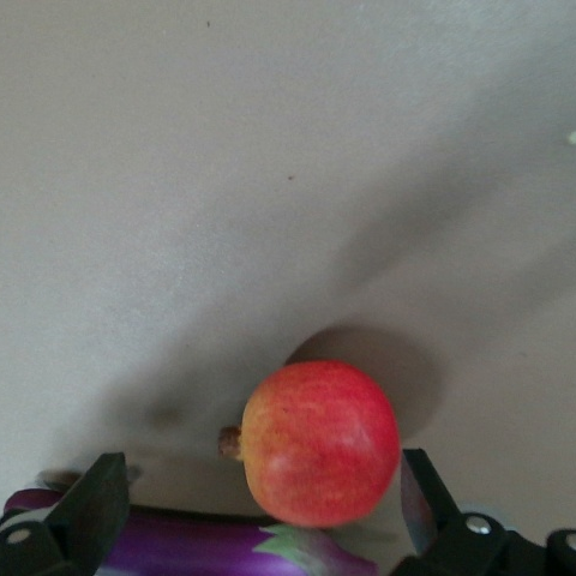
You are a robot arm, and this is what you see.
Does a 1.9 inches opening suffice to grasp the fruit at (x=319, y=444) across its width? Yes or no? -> No.
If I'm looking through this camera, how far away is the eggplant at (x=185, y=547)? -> It's roughly 11.1 inches from the lens.
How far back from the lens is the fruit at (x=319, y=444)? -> About 7.7 inches.
